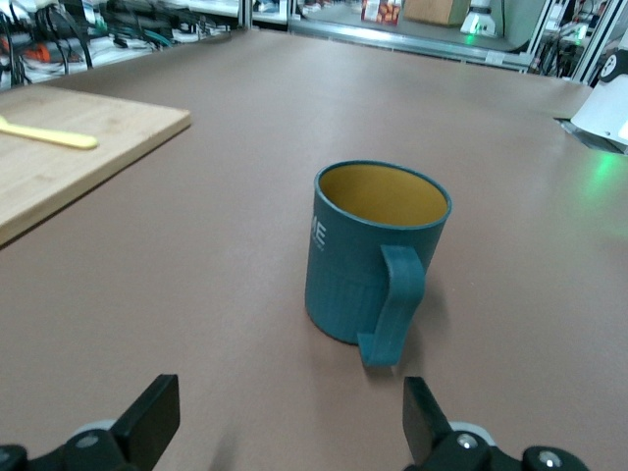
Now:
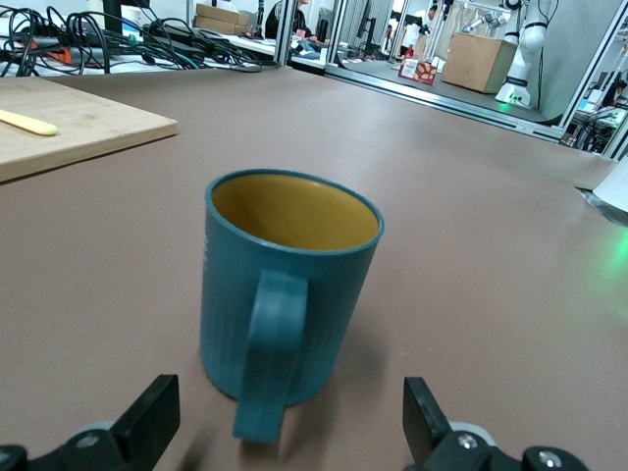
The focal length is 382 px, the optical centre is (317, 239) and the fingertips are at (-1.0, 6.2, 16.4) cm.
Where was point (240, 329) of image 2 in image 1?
[359, 290]
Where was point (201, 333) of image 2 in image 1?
[311, 298]
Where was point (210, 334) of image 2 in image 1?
[328, 299]
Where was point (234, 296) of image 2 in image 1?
[353, 267]
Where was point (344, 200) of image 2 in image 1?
[416, 181]
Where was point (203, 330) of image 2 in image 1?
[319, 297]
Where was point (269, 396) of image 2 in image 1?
[398, 330]
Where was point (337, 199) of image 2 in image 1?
[411, 181]
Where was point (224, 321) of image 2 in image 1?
[344, 287]
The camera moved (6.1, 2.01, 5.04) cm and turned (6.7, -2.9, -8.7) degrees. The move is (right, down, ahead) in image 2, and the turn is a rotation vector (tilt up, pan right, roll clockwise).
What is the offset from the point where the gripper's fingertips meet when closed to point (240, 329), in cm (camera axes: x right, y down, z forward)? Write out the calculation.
Same point in image 1: (359, 290)
Lens distortion: small
With the camera's turn undone = (359, 290) rotated by (-6.7, 2.9, 8.7) degrees = (368, 344)
Parallax in x = 368 - 240 = 128 px
Pixels from centre = 368 - 317 = 51 px
Depth = (focal length × move right - pixels from centre × move ahead) / parallax = (382 × 6.1 - 51 × 5.04) / 128 = (2330.2 - 257.04) / 128 = 2073.16 / 128 = 16.2 cm
Right of the camera = (x - centre x) × depth / focal length = (240 - 317) × 16.2 / 382 = -3.3 cm
Down from the camera = (y - centre y) × depth / focal length = (329 - 239) × 16.2 / 382 = 3.8 cm
Offset = (right, down, depth) - fingertips = (-3.3, 3.8, 16.2) - (-1.0, 6.2, 16.4) = (-2.3, -2.4, -0.2) cm
Between the fingers? no
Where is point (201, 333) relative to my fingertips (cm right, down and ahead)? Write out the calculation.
Same point in image 1: (311, 298)
Lens distortion: small
With the camera's turn undone = (311, 298) rotated by (-6.7, 2.9, 8.7) degrees = (318, 344)
Parallax in x = 318 - 201 = 117 px
Pixels from centre = 318 - 317 = 1 px
Depth = (focal length × move right - pixels from centre × move ahead) / parallax = (382 × 6.1 - 1 × 5.04) / 117 = (2330.2 - 5.04) / 117 = 2325.16 / 117 = 19.9 cm
Right of the camera = (x - centre x) × depth / focal length = (201 - 317) × 19.9 / 382 = -6.0 cm
Down from the camera = (y - centre y) × depth / focal length = (333 - 239) × 19.9 / 382 = 4.9 cm
Offset = (right, down, depth) - fingertips = (-6.0, 4.9, 19.9) - (-1.0, 6.2, 16.4) = (-5.0, -1.3, 3.5) cm
Between the fingers? no
